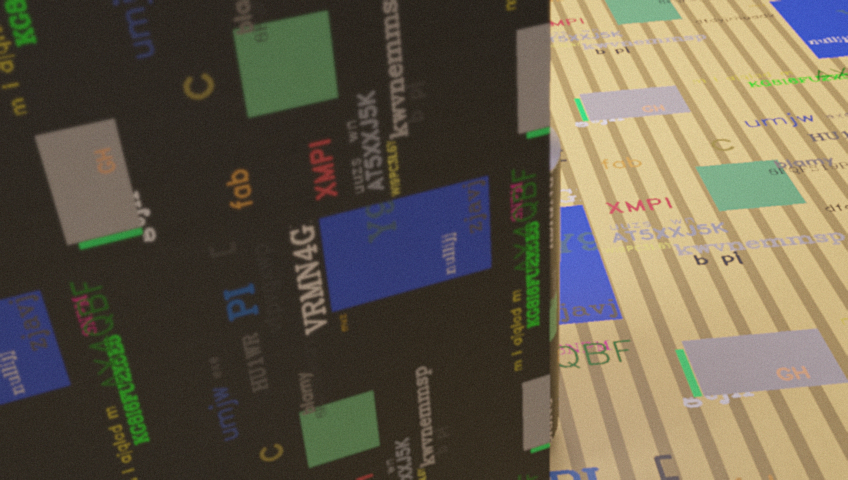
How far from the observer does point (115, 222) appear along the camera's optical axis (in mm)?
213

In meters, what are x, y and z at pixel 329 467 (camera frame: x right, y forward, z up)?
(-0.023, 0.268, -0.056)

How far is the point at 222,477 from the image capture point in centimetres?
25.7

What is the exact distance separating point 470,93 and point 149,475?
0.113 meters

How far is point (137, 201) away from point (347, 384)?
71 mm

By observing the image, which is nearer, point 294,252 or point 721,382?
point 294,252

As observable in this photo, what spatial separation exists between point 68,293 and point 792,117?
0.461m

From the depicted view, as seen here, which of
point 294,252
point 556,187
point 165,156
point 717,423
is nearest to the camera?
point 165,156

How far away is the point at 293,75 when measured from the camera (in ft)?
0.690

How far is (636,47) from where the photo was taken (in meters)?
0.669

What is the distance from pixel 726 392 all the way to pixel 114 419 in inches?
10.01

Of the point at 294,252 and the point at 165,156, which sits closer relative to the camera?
the point at 165,156

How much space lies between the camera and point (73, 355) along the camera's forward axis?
22.5cm

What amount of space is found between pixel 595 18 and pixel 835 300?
31.0 cm

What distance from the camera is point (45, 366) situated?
22.4cm

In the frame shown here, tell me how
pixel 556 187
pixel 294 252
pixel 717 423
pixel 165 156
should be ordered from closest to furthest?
1. pixel 165 156
2. pixel 294 252
3. pixel 556 187
4. pixel 717 423

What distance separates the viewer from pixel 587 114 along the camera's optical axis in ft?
1.975

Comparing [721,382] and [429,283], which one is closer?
[429,283]

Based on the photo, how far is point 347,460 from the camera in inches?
10.58

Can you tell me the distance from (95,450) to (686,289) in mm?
294

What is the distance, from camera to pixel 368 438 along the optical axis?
0.877ft

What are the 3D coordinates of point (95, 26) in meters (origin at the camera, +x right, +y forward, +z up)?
(-0.058, 0.192, 0.037)

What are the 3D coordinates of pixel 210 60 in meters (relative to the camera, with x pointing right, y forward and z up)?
(-0.040, 0.203, 0.033)
